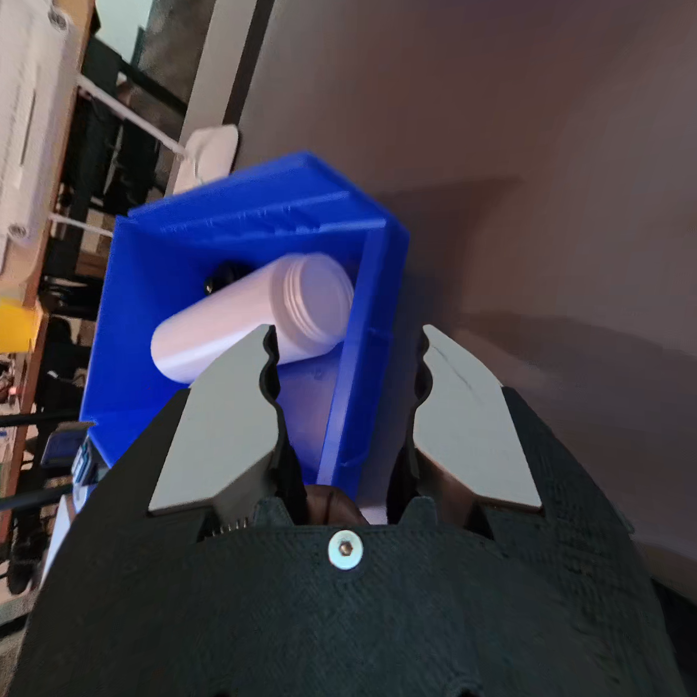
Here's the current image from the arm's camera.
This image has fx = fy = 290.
The estimated depth of the blue bin at pixel column 241, row 222 from the camera is 21.5 centimetres.
Between point column 113, row 244 and the white bottle at pixel column 241, row 320, the more distant from the lens is point column 113, row 244.
Point column 86, row 174 is at a depth of 124.9 centimetres.
The camera is separated from point column 139, row 498 by 6.1 centimetres.
The distance between the lens and point column 128, row 154 is 148.7 centimetres.
Seen from the camera, point column 555, row 391 lies at a depth of 14.7 centimetres.
Between point column 647, row 68 and point column 193, row 49, the more distant from the lens is point column 193, row 49.
